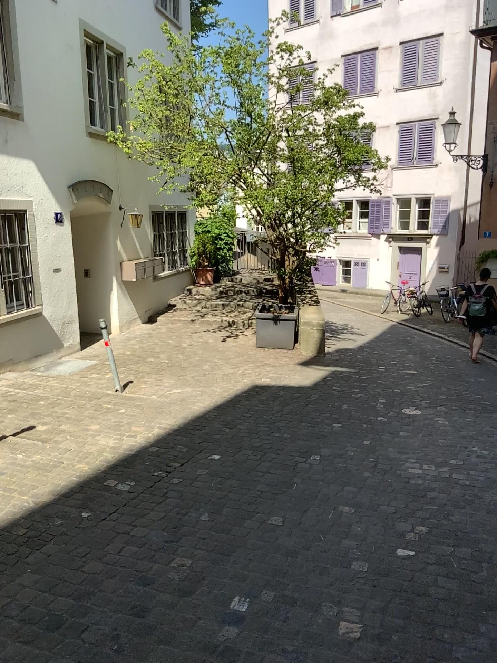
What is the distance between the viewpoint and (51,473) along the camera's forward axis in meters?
3.89

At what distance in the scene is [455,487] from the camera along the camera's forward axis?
3.72 metres

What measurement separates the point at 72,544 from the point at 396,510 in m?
1.89

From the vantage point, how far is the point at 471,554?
2.86m

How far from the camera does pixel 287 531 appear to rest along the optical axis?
3.09 metres

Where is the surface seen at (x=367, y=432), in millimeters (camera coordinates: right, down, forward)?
(1046, 912, 4887)

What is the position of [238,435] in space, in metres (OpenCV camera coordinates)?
(-0.10, 0.92, 4.82)

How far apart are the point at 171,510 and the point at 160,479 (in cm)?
51

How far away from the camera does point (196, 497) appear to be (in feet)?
11.6

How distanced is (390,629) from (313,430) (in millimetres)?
2702

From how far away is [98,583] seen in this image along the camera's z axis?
8.50 feet

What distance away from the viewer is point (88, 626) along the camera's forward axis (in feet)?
7.45

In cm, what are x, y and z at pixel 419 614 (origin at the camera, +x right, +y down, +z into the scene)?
(73, 122, 237)

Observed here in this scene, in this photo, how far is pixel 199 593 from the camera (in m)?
2.51

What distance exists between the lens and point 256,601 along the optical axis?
245 centimetres
